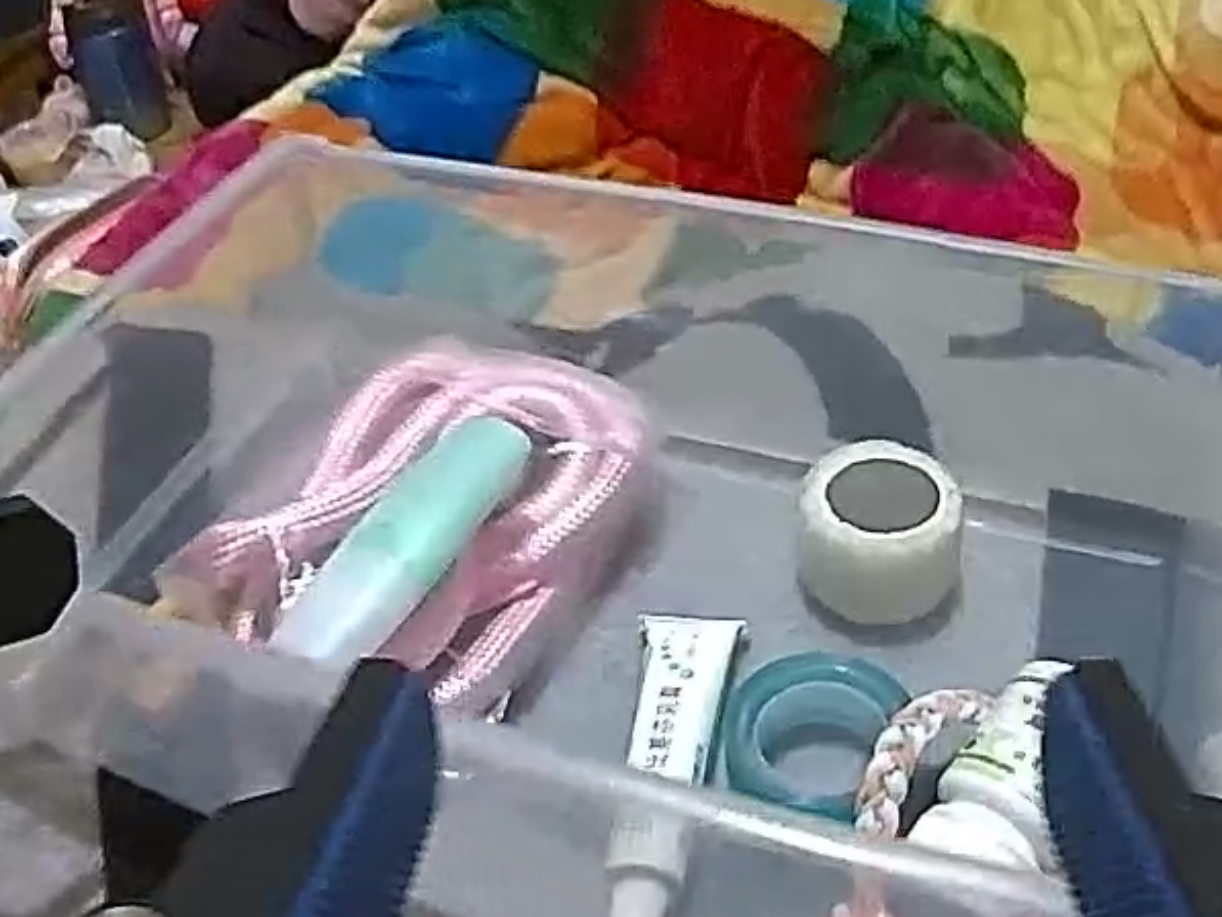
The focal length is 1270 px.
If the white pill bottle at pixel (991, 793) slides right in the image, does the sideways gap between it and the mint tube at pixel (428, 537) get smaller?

no

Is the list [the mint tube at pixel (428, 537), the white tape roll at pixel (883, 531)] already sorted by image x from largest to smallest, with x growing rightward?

no

